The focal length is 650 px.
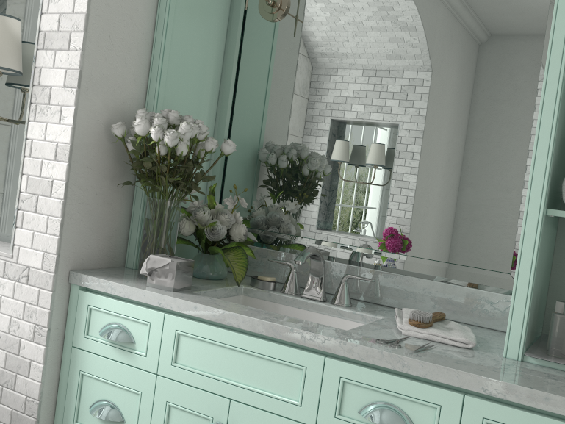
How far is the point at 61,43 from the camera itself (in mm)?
2353

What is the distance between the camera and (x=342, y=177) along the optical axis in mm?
2674

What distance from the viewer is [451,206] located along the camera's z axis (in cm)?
246

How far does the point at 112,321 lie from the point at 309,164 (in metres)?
1.03

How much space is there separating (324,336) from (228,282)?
802 mm

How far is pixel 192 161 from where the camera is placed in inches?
97.4

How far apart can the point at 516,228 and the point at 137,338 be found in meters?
1.40

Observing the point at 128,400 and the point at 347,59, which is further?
the point at 347,59

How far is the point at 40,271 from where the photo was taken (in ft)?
7.79

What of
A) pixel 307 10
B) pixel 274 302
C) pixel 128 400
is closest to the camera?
pixel 128 400

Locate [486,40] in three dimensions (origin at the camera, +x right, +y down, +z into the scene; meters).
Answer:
(0.75, -0.63, 2.41)

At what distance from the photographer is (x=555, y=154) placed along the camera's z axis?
6.42 feet

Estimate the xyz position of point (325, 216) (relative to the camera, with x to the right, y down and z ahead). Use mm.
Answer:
(177, 18, 2707)

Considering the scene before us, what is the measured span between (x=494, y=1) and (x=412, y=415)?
1.53 meters

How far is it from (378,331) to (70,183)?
120 centimetres

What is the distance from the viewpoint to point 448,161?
8.09 feet

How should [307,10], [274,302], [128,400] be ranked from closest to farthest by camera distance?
[128,400]
[274,302]
[307,10]

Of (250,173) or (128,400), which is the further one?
(250,173)

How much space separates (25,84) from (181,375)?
1.42 m

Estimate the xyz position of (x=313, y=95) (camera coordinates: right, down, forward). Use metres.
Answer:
(0.13, -0.49, 2.75)

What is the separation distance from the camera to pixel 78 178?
2372 millimetres

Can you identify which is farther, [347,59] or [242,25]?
[242,25]

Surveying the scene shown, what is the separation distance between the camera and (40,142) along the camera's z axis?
2.39 meters
